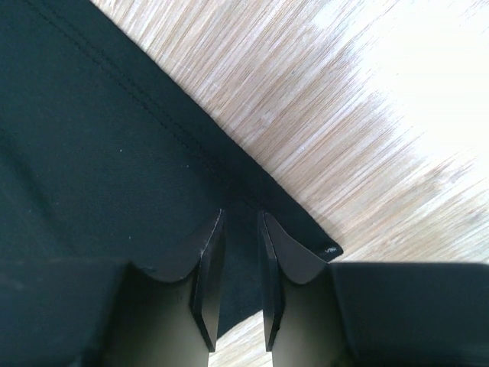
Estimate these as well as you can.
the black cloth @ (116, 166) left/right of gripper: left
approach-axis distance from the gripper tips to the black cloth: 0.04m
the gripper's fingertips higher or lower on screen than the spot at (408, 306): higher
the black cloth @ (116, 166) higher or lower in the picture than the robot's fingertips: higher
